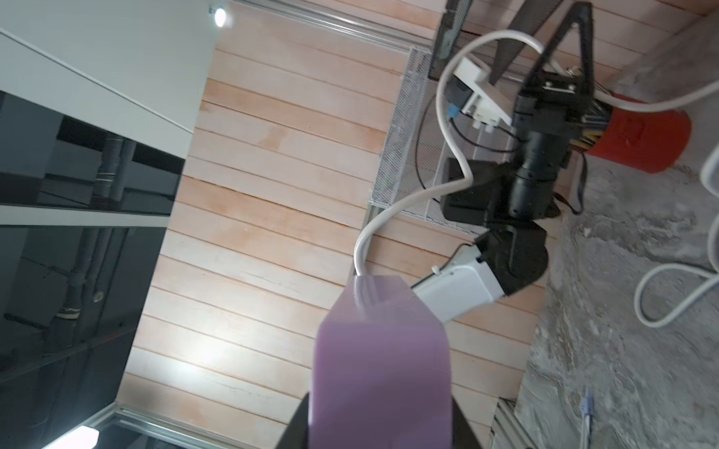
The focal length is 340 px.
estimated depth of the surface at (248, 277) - 858 millimetres.
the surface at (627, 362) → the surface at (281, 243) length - 711 millimetres.
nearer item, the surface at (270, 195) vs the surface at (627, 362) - The surface at (627, 362).
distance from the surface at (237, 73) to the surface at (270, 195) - 299 millimetres.
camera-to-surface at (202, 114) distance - 875 millimetres.
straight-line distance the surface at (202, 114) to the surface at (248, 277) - 402 millimetres.
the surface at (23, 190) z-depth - 1962 millimetres.
